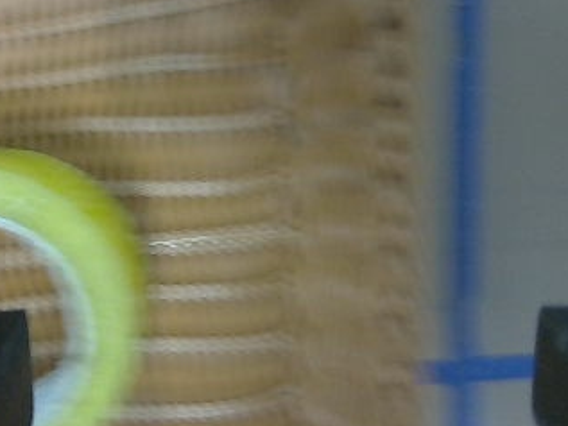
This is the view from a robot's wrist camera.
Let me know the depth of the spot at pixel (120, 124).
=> ~11.7in
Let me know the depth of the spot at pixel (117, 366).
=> ~10.4in
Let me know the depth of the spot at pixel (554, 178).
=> ~12.4in
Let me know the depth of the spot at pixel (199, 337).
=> ~12.2in
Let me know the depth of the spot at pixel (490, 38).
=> ~12.1in
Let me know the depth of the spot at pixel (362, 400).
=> ~10.3in
